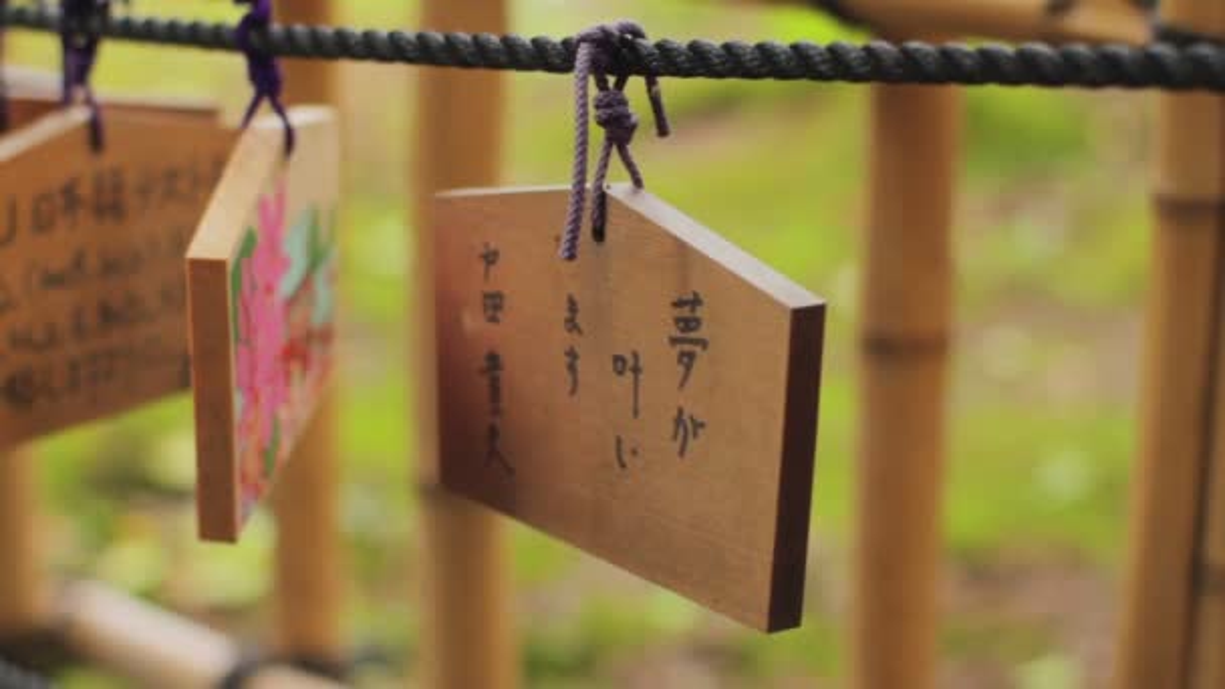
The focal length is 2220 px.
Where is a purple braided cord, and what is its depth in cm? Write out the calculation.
Location: (609, 121)
Edge pixels: (575, 258), (621, 21)
Size in pixels = sqrt((621 - 575)^2 + (258 - 21)^2) = 241 px
True size ≈ 5.8 cm
Depth = focal length * true size / size in pixels = 2220 * 5.8 / 241 = 53.4 cm
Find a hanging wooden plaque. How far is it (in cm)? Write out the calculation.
Location: (631, 391)
Edge pixels: (438, 198), (800, 565)
Size in pixels = sqrt((800 - 438)^2 + (565 - 198)^2) = 515 px
True size ≈ 12.7 cm
Depth = focal length * true size / size in pixels = 2220 * 12.7 / 515 = 54.7 cm
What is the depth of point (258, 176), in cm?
59.8
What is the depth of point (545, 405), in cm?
57.3
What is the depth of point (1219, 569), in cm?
78.0
